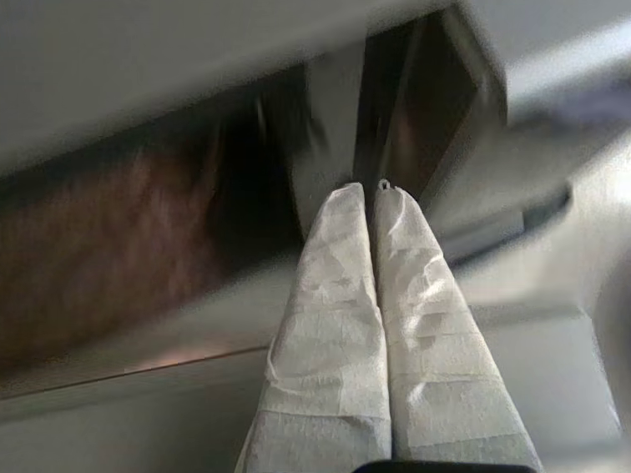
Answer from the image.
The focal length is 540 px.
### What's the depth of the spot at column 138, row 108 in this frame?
I'd say 11.4 cm.

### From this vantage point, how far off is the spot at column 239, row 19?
Around 11.6 cm.

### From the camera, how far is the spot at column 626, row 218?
Around 40.7 cm.

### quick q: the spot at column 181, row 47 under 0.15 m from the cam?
Yes

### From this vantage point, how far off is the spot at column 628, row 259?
40.0 cm or so.

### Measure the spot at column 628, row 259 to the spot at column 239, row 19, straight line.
Best guess: 38.3 cm.

